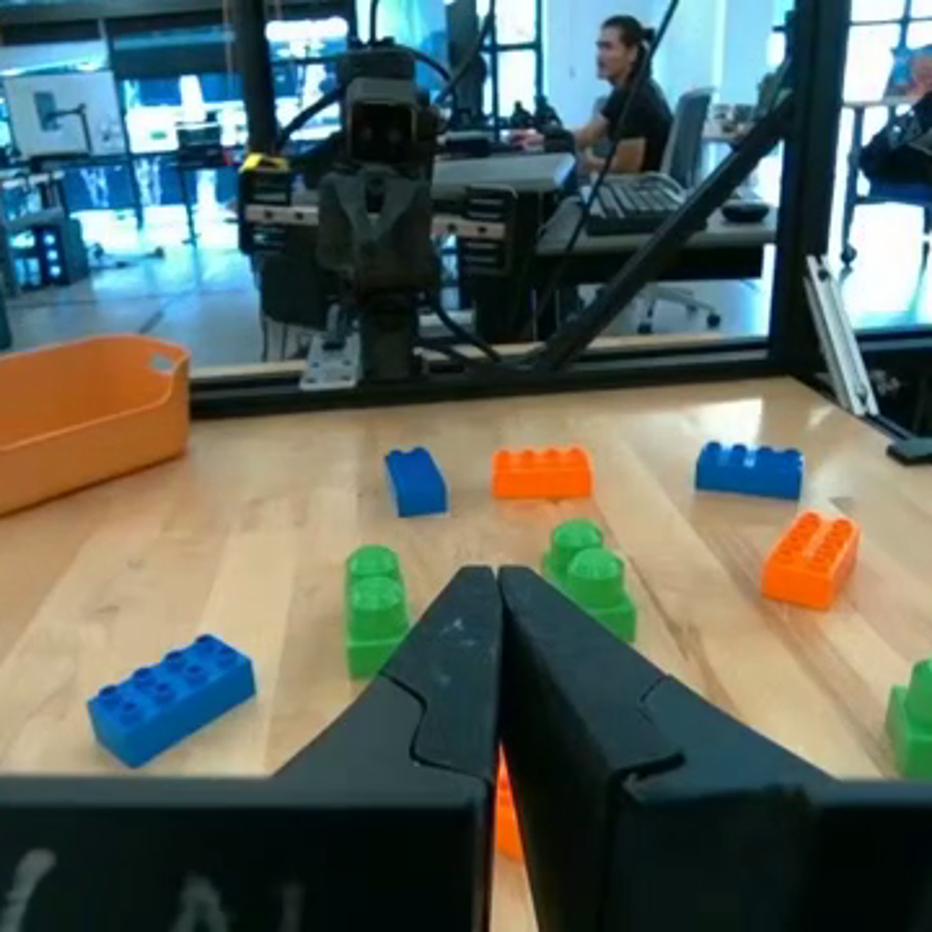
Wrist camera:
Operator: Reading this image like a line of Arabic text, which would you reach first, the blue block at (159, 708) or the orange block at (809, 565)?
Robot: the orange block
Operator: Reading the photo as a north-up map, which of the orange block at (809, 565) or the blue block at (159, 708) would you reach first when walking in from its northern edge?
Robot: the orange block
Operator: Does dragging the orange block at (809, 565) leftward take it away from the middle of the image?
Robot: no
